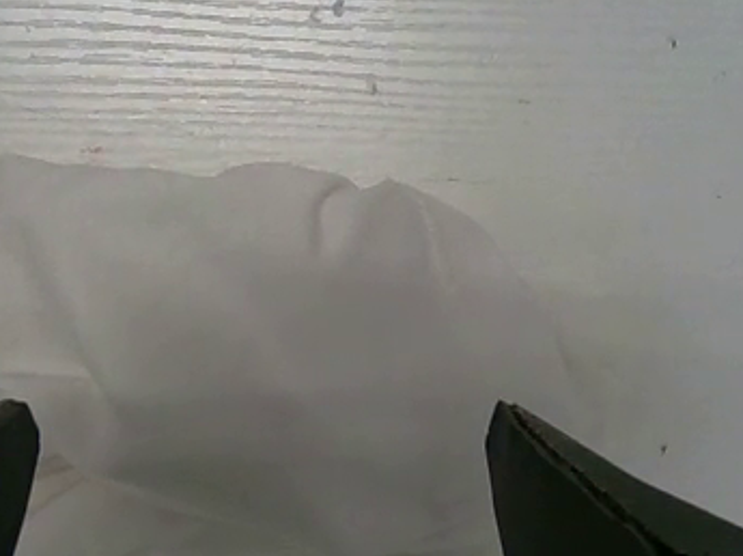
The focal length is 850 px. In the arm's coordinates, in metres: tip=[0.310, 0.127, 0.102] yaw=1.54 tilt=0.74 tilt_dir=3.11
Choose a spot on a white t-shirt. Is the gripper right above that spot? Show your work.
White t-shirt: at (231, 287)
Where the gripper would land: (274, 346)
Error right in the picture: about -0.012 m
Error up in the picture: about 0.017 m
Picture right, in the arm's axes = (cos(yaw), sin(yaw)) = (cos(1.54), sin(1.54)) = (0.031, 1.000)
Picture up, in the arm's axes = (-sin(yaw), cos(yaw)) = (-1.000, 0.031)
Move = error right * picture right + error up * picture up = -0.012 * (0.031, 1.000) + 0.017 * (-1.000, 0.031) = (-0.017, -0.011) m
Target = tip + move = (0.310, 0.127) + (-0.017, -0.011) = (0.293, 0.116) m
Length of the move = sqrt((-0.017)^2 + (-0.011)^2) = 0.02025 m
Lined up (within 0.02 m)? 0.02025 >= 0.02, so no
